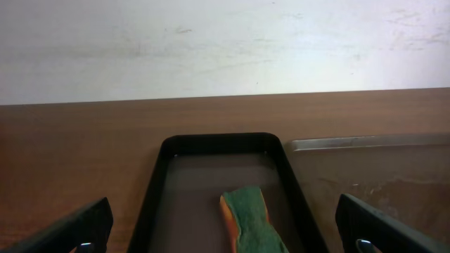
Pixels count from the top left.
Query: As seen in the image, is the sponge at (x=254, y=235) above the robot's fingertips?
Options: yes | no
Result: no
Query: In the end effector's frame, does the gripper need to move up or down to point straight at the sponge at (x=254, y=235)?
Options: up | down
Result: down
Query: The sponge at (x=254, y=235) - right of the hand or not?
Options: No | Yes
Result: Yes
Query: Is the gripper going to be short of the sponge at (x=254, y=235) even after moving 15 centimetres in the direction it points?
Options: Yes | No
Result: No
